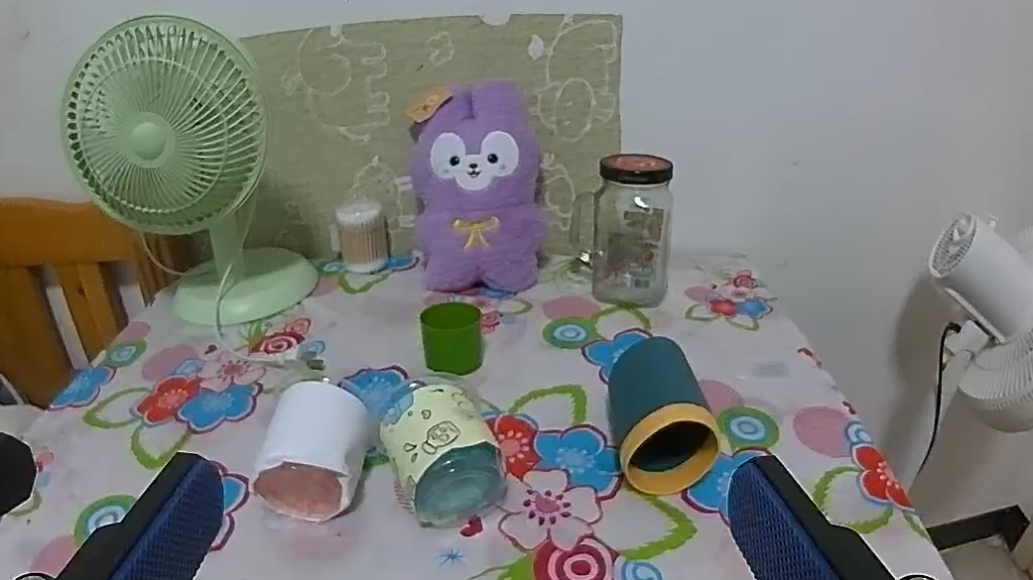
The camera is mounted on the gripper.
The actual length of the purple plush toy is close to 217 mm.
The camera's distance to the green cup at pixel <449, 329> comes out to 536 mm.
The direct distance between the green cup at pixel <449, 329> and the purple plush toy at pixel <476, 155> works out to 197 mm.
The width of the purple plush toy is 127 mm.
